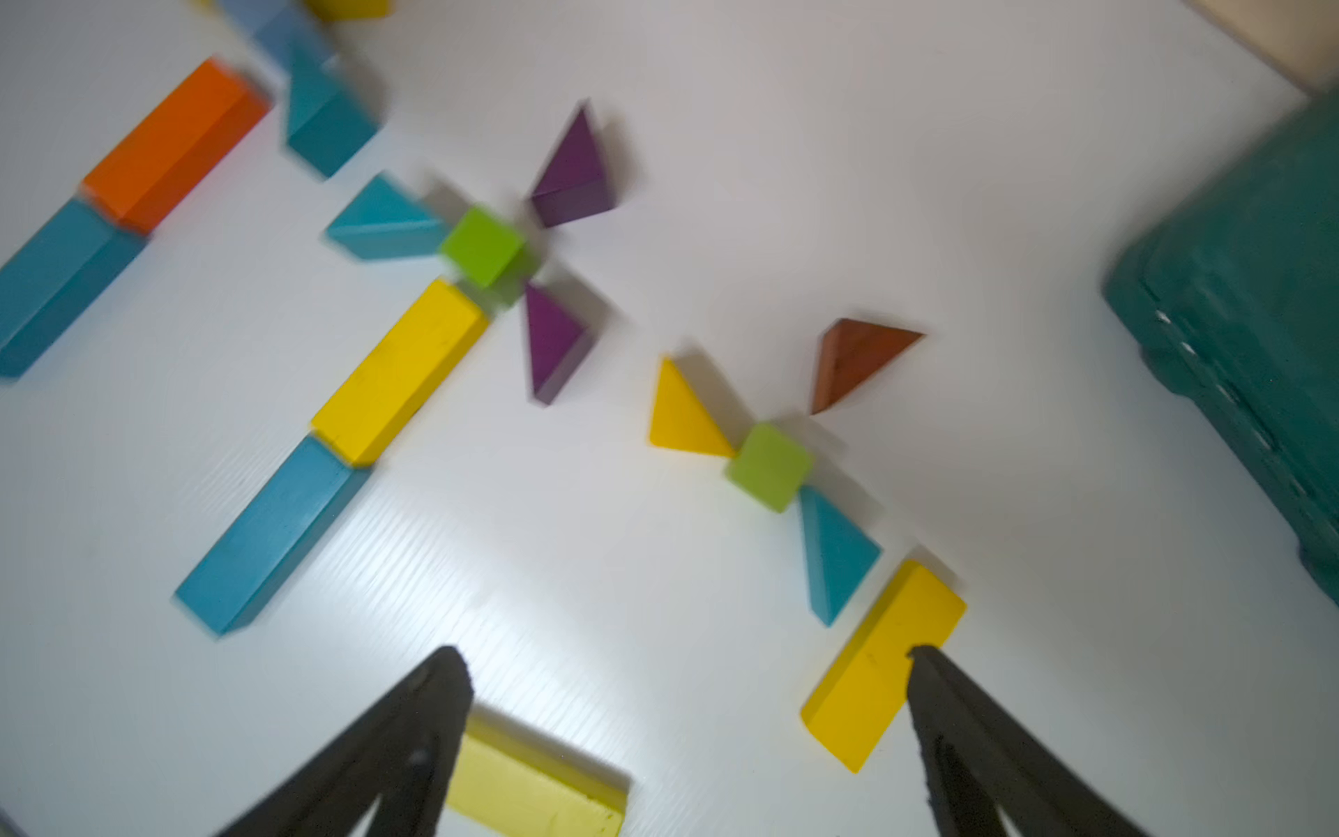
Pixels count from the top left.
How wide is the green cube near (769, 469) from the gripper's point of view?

1.2 inches

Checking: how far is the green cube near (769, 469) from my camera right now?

8.4 inches

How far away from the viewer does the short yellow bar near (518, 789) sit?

8.3 inches

